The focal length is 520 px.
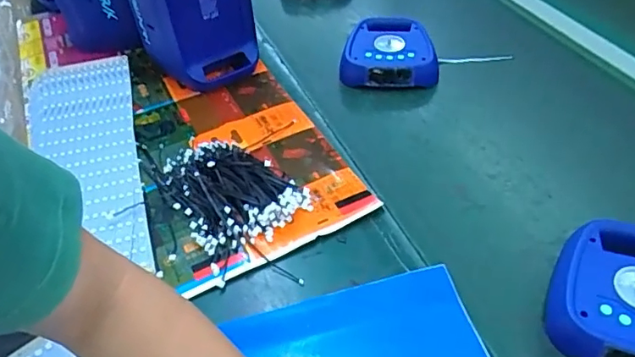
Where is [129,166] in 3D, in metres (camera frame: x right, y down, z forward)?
(-0.251, -0.017, 0.723)

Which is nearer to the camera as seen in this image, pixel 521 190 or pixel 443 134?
pixel 521 190

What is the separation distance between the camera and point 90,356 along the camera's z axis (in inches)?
14.49

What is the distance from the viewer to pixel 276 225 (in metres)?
0.632

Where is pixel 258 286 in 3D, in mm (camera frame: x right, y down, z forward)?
(-65, 120, 593)

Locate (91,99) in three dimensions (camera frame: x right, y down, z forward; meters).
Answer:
(-0.334, -0.118, 0.799)

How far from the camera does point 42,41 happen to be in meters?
0.939

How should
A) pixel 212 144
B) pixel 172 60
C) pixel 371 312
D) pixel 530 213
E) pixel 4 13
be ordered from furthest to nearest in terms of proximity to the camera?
pixel 4 13
pixel 172 60
pixel 212 144
pixel 530 213
pixel 371 312

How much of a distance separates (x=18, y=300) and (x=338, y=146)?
50.1cm

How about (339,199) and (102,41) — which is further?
(102,41)

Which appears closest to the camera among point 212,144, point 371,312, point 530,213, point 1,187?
point 1,187

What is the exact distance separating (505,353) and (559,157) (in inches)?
11.52

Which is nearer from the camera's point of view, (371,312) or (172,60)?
(371,312)

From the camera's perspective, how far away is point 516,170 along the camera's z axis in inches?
27.14

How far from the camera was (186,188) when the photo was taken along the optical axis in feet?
2.243

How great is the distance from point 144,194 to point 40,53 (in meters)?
0.412

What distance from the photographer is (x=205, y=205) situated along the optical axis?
0.659 m

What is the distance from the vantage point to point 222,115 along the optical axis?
0.809 metres

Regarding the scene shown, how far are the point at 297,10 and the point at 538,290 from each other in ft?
2.237

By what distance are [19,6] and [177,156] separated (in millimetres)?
762

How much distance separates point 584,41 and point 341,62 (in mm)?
423

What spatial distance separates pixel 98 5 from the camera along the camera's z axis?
0.845 meters

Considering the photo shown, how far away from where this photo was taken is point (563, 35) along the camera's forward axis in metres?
0.886
